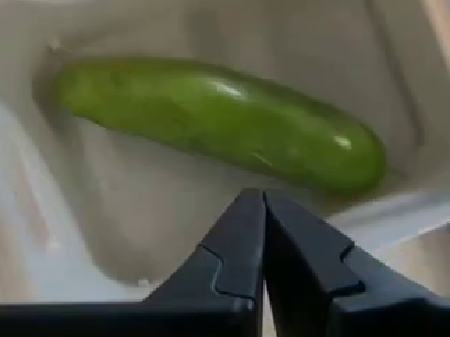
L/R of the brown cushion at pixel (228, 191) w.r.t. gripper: no brown cushion visible
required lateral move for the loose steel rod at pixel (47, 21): not in frame
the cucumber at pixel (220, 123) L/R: left
